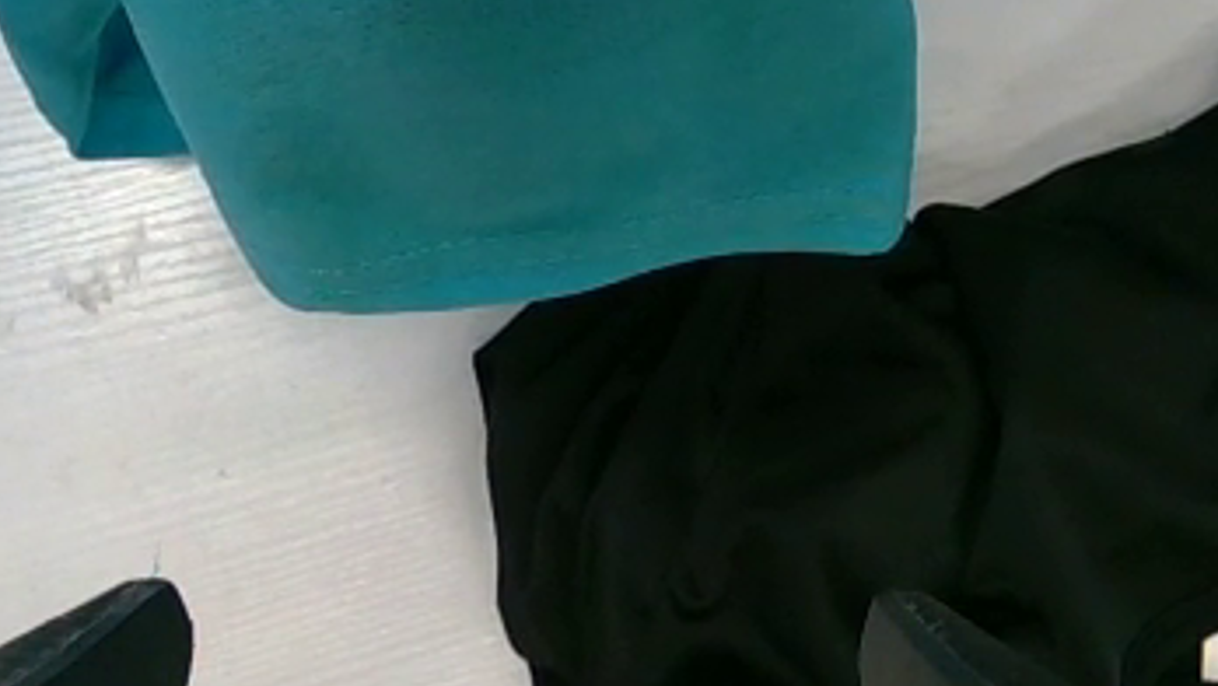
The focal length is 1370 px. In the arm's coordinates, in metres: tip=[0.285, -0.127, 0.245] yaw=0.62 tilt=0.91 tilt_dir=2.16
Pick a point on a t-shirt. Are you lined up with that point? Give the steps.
T-shirt: pixel (1107, 439)
Where the gripper would land, going straight down: (508, 546)
Error right in the image ≈ 0.140 m
Error up in the image ≈ 0.028 m
Image right, in the arm's axes = (cos(yaw), sin(yaw)) = (cos(0.62), sin(0.62)) = (0.814, 0.581)
Image up, in the arm's axes = (-sin(yaw), cos(yaw)) = (-0.581, 0.814)
Move = error right × image right + error up × image up = 0.140 × (0.814, 0.581) + 0.028 × (-0.581, 0.814) = (0.098, 0.104) m
Goal = tip + move = (0.285, -0.127) + (0.098, 0.104) = (0.383, -0.023) m
Length of the move = √(0.098² + 0.104²) = 0.143 m
Lined up (within 0.02 m)? 0.143 ≥ 0.02, so no
